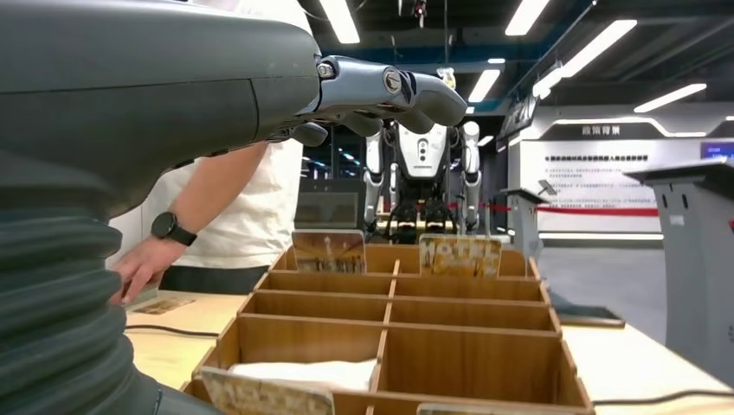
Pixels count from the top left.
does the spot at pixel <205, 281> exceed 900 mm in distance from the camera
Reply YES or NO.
NO
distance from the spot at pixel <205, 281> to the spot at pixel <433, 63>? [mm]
approx. 2501 mm
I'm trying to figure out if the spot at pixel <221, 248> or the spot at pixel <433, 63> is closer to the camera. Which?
the spot at pixel <221, 248>
